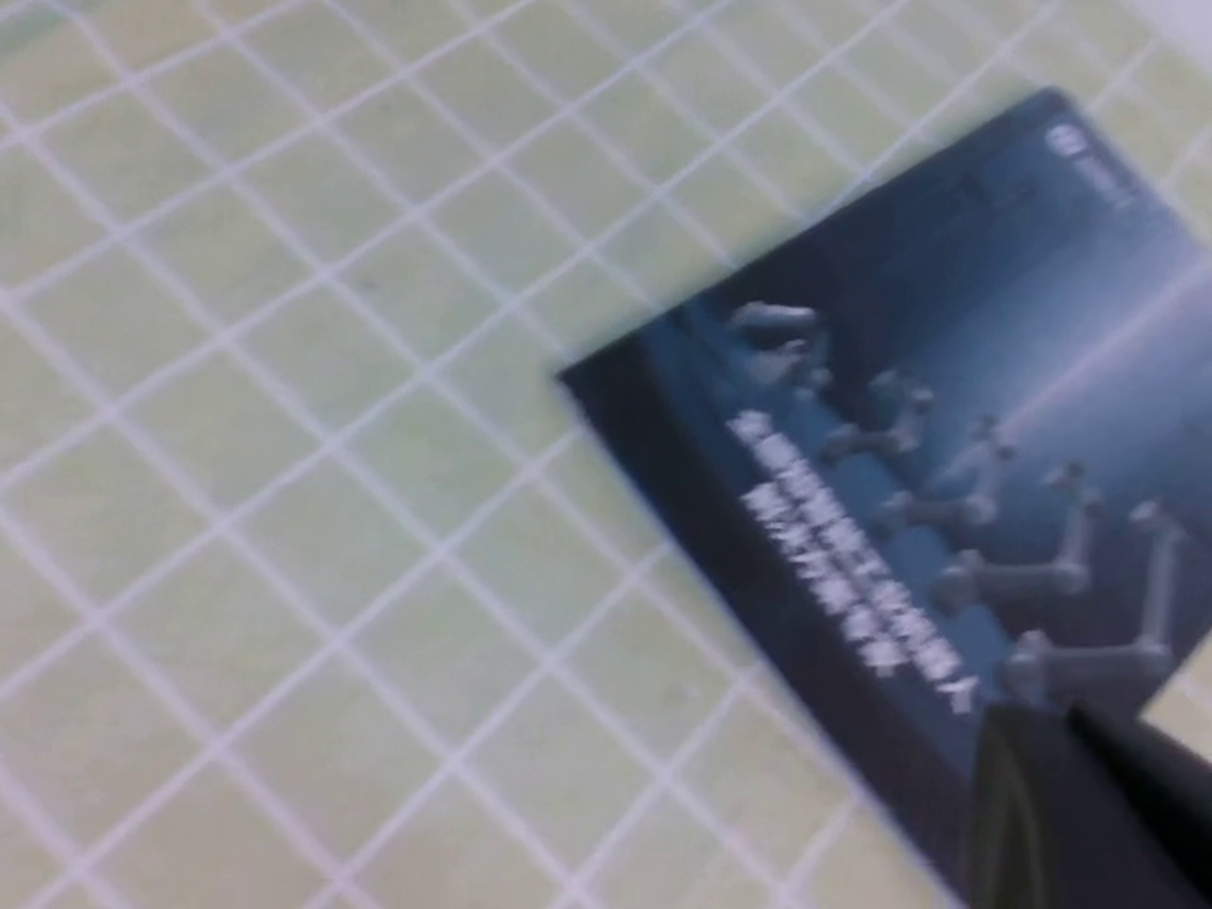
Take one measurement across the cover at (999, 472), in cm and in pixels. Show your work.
Actual size ≈ 20.5 cm
Opposite edges: (811, 230), (1163, 683)
Size in the image = √((1163 − 811)² + (683 − 230)²) = 574 px
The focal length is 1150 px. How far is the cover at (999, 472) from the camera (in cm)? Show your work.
Depth = focal length × actual size / size in the image = 1150 × 20.5 / 574 = 41.1 cm
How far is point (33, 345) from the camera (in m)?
0.333
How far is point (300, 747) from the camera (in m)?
0.308
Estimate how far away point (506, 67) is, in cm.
43.2
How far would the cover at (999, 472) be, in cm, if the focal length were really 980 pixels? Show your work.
Depth = focal length × actual size / size in the image = 980 × 20.5 / 574 = 35.0 cm
